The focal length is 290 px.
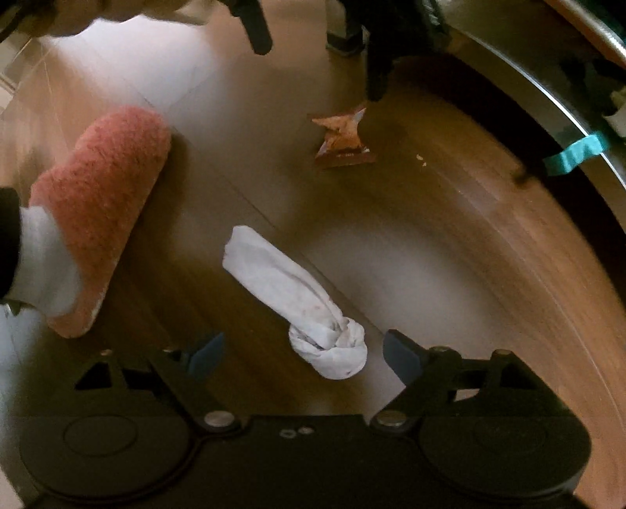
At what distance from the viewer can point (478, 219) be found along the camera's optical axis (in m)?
0.233

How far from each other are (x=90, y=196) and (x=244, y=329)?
0.648ft

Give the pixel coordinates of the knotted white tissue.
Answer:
[297, 298]

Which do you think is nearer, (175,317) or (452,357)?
(452,357)

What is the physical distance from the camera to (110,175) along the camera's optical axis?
227 millimetres

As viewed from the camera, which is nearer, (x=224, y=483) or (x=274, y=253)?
(x=224, y=483)

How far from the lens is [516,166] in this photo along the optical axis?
0.237 metres

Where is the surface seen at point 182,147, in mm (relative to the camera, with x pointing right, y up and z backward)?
(-137, 128, -281)

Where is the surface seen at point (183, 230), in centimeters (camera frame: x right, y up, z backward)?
(-12.0, 3.3, -26.2)

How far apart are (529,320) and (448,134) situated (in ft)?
0.654

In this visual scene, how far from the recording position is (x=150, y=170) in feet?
0.855

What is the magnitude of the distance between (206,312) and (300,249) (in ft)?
0.327

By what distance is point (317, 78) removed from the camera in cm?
28.0

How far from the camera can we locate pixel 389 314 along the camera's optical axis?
228 millimetres

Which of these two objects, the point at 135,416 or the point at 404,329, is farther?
the point at 404,329

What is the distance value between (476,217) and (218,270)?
9.44 inches

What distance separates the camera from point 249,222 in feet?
0.839

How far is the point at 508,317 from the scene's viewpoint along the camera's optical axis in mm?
214
